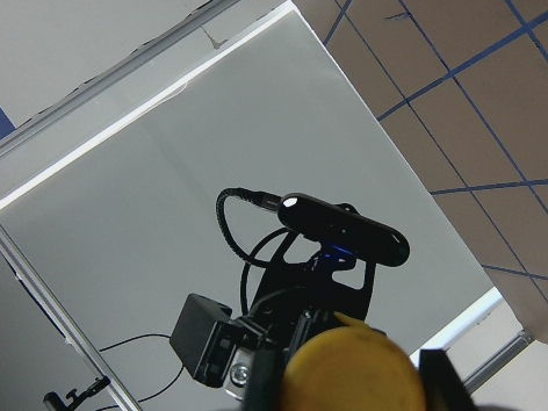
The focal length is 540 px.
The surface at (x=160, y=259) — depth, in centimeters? Approx. 215.7 centimeters
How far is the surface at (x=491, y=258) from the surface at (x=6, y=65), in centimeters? Approx. 200.8 centimeters
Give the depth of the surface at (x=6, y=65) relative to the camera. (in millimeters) Approx. 2255 millimeters
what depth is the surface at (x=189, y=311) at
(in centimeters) Approx. 26.2 centimeters
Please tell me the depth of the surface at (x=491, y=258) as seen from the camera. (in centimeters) Approx. 131.3 centimeters
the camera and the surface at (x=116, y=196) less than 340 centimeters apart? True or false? True
